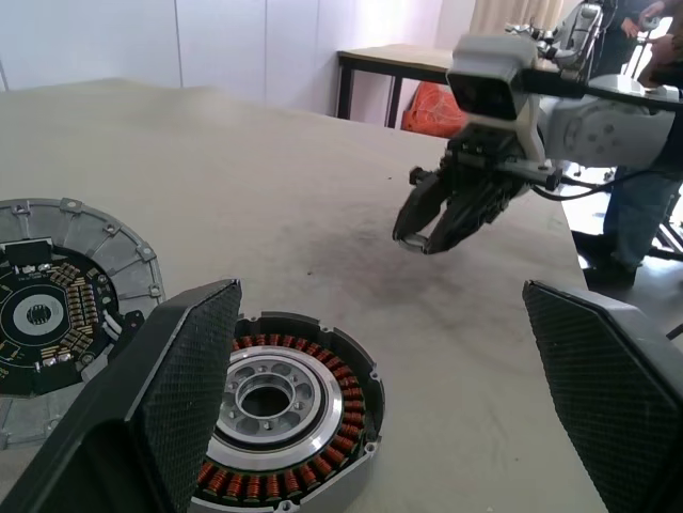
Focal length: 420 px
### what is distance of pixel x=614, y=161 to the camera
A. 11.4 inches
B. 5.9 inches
A. 11.4 inches

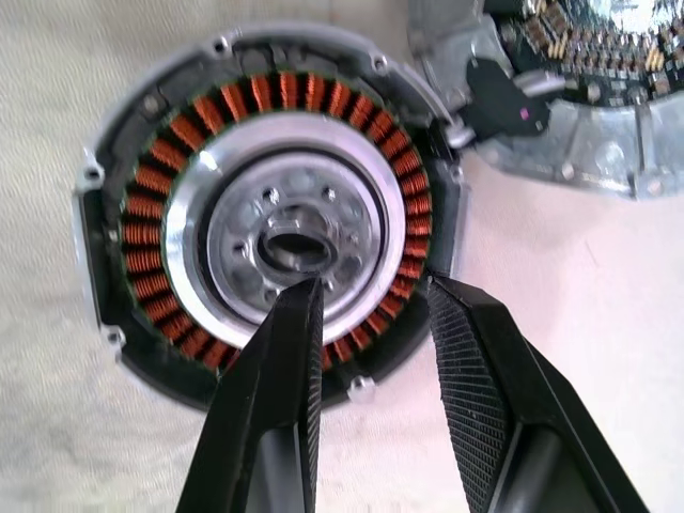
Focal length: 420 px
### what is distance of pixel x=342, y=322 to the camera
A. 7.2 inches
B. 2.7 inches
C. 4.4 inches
C. 4.4 inches

